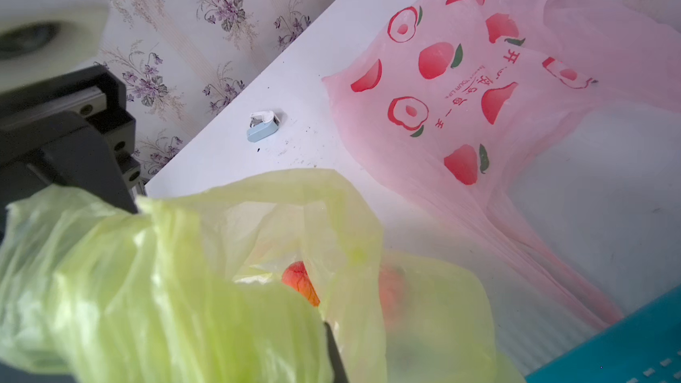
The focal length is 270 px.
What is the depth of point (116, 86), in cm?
12.2
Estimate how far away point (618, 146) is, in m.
0.301
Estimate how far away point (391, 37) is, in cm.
43.7
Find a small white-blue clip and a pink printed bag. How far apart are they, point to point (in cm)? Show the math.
Small white-blue clip: pixel (262, 125), depth ~ 51.3 cm
Pink printed bag: pixel (506, 110), depth ~ 36.2 cm
Offset in the image plane ~ 35.3 cm
Depth offset = 51.3 - 36.2 = 15.1 cm
Straight-line distance = sqrt(offset in the image plane**2 + depth offset**2) = sqrt(35.3**2 + 15.1**2) = 38.4 cm
